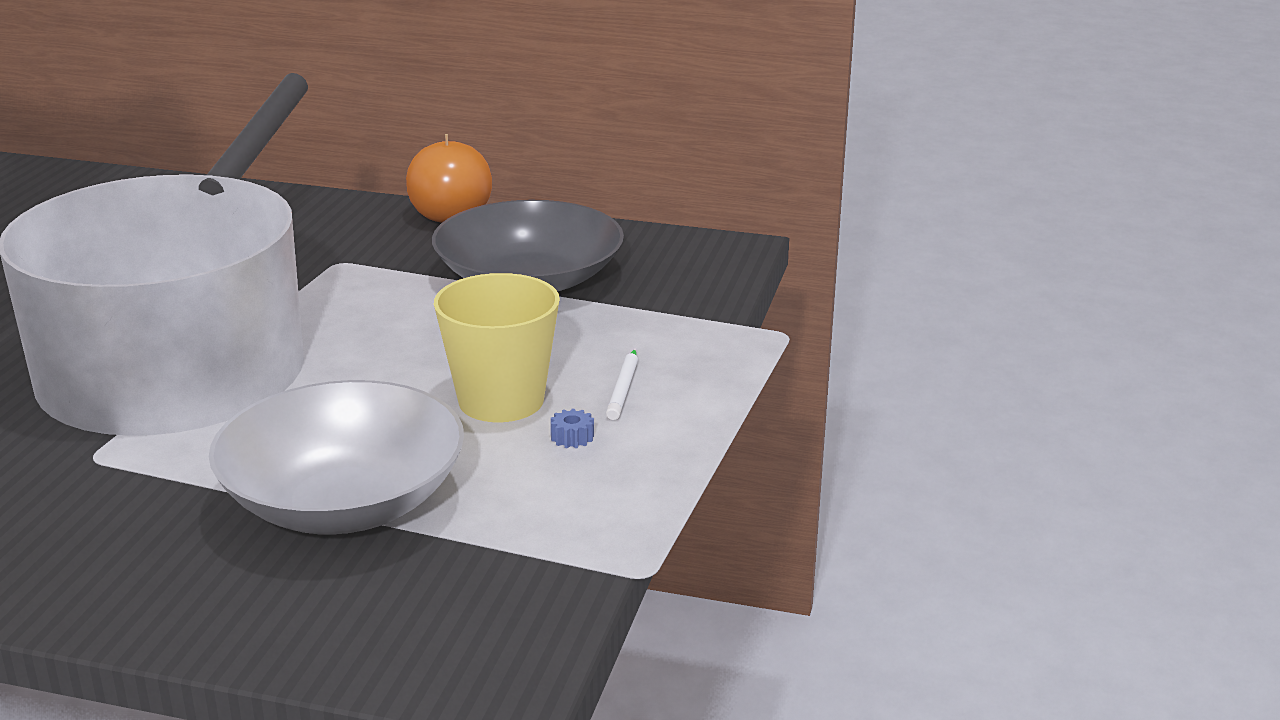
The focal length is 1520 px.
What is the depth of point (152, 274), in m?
1.197
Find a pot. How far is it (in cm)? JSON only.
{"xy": [165, 327], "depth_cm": 101.5}
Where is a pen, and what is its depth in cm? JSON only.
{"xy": [622, 386], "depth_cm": 109.6}
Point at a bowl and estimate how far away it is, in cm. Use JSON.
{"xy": [529, 241], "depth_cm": 132.3}
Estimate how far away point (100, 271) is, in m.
1.173
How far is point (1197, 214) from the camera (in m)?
3.010
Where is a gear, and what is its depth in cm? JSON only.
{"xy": [572, 428], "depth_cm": 103.4}
